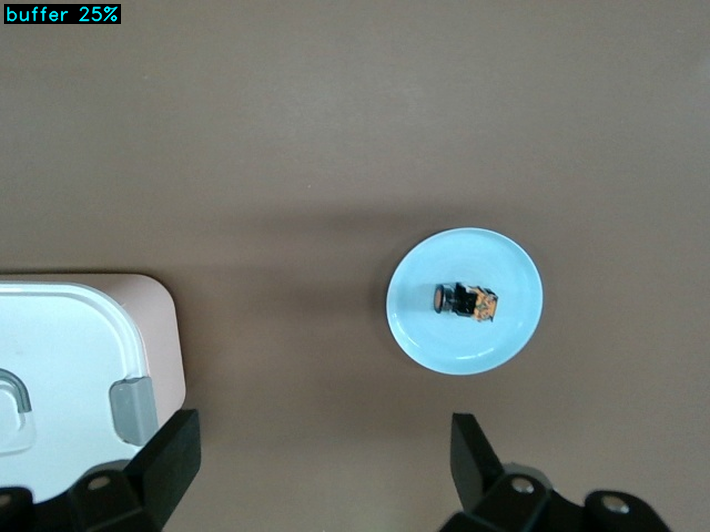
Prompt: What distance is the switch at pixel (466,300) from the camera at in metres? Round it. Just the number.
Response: 0.49

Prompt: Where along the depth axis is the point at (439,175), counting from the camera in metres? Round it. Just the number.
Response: 0.49

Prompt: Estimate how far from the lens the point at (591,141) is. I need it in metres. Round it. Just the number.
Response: 0.48

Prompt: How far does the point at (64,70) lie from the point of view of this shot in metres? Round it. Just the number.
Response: 0.47

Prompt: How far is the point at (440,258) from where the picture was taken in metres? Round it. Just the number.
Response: 0.51

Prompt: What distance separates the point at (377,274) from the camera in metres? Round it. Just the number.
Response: 0.52

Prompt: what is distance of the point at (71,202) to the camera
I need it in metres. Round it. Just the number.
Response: 0.50

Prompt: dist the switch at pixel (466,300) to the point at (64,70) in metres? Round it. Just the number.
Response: 0.51

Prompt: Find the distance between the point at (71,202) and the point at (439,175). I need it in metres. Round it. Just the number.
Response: 0.43

